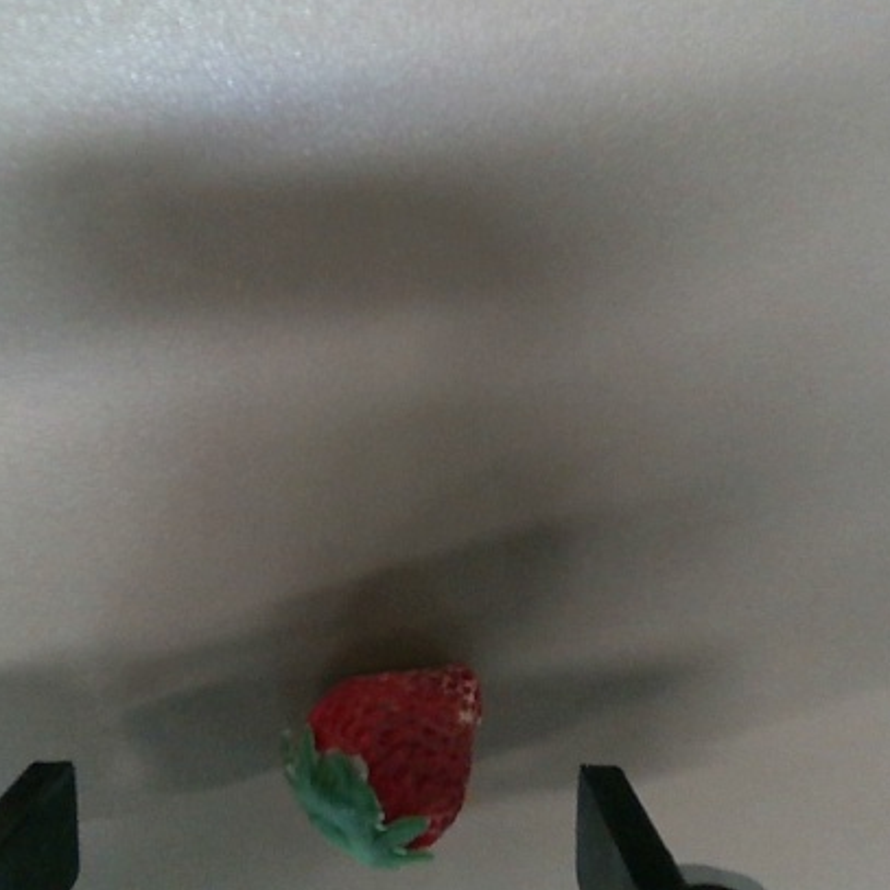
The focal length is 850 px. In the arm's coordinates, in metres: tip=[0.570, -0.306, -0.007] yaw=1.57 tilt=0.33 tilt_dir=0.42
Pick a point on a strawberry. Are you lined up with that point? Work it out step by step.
Strawberry: pixel (379, 764)
Going straight down, the gripper lands at: (329, 782)
Offset right in the picture ~ 0.007 m
Offset up in the picture ~ 0.024 m
Picture right, in the arm's axes = (cos(yaw), sin(yaw)) = (cos(1.57), sin(1.57)) = (0.001, 1.000)
Picture up, in the arm's axes = (-sin(yaw), cos(yaw)) = (-1.000, 0.001)
Move = offset right * picture right + offset up * picture up = 0.007 * (0.001, 1.000) + 0.024 * (-1.000, 0.001) = (-0.024, 0.007) m
New position = tip + move = (0.570, -0.306) + (-0.024, 0.007) = (0.546, -0.299) m
Distance to move = sqrt((-0.024)**2 + 0.007**2) = 0.025 m
Lined up (within 0.02 m)? 0.025 >= 0.02, so no
